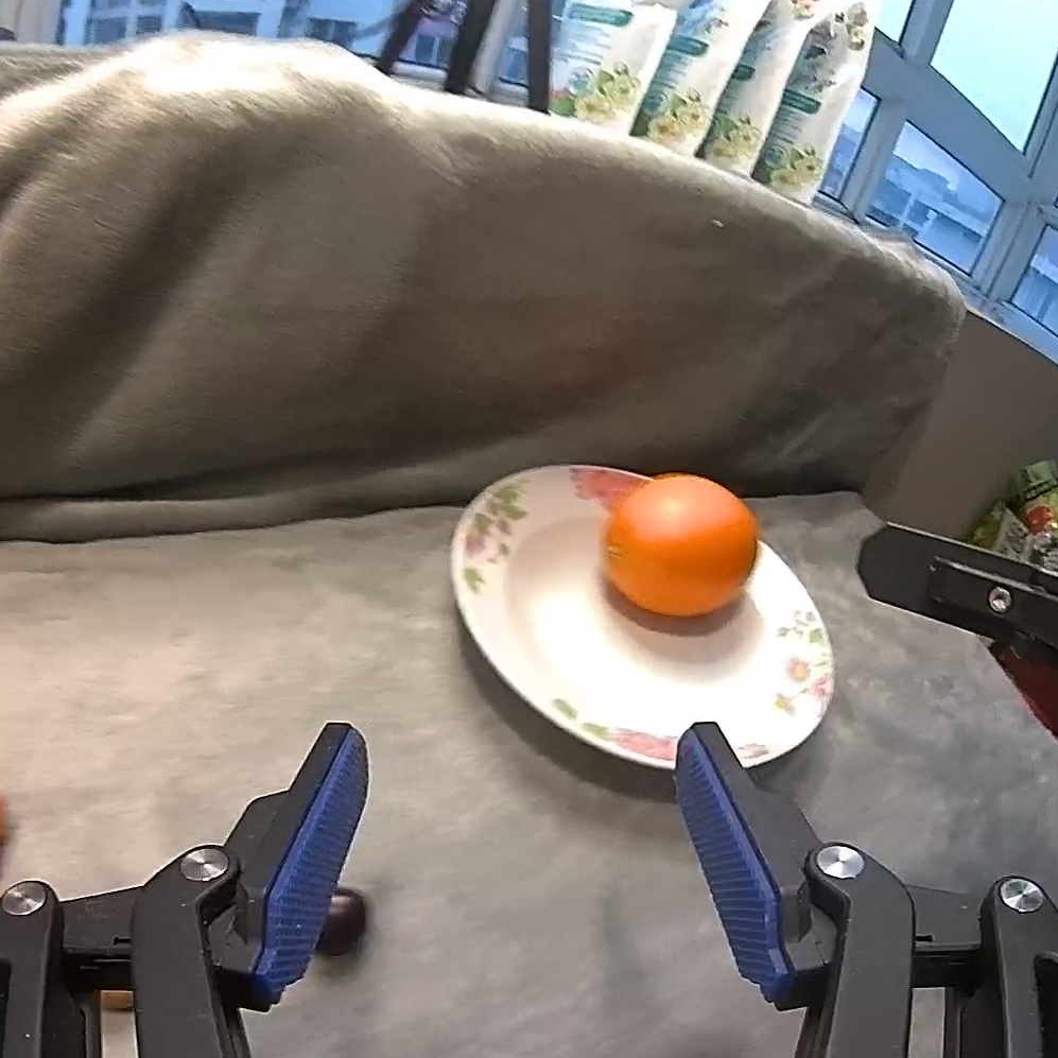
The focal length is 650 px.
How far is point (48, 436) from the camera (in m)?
0.218
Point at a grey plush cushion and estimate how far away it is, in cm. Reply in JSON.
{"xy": [543, 1052], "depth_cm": 15.5}
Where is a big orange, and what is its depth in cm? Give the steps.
Location: (679, 544)
Endpoints: (604, 536), (757, 555)
Span in pixels = sqrt((757 - 604)**2 + (555 - 536)**2) = 154 px
Actual span ~ 6.9 cm
Distance = focal length * actual span / span in pixels = 650 * 6.9 / 154 = 29.1 cm
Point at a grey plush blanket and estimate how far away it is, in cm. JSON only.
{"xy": [190, 280], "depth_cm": 20.9}
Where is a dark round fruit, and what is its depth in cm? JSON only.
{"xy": [349, 913], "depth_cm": 16.3}
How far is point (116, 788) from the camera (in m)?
0.179
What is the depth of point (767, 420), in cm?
38.2
